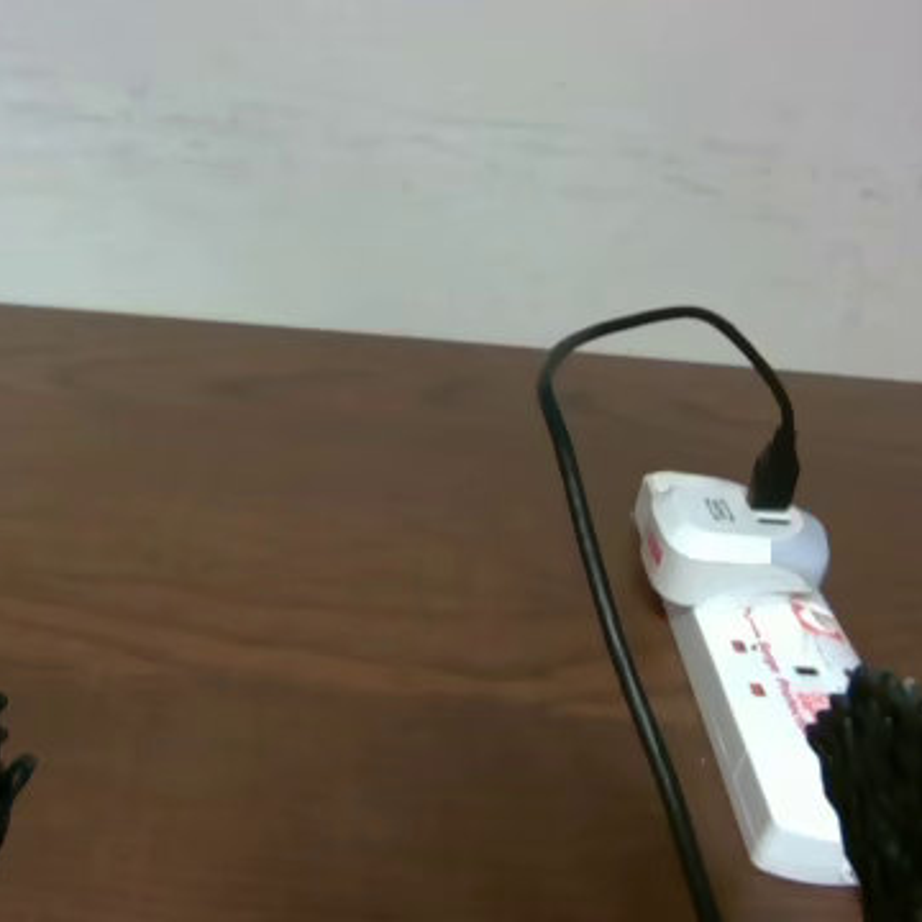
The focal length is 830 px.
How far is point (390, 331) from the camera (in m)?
0.626
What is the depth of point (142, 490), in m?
0.426
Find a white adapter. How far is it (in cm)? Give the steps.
Pixel: (736, 562)
Endpoints: (694, 692), (853, 653)
Size in the image = √((853 − 694)² + (692 − 653)²) = 164 px
Physical size ≈ 6.4 cm
Distance = focal length × physical size / size in the image = 830 × 6.4 / 164 = 32.4 cm
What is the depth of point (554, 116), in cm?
54.5
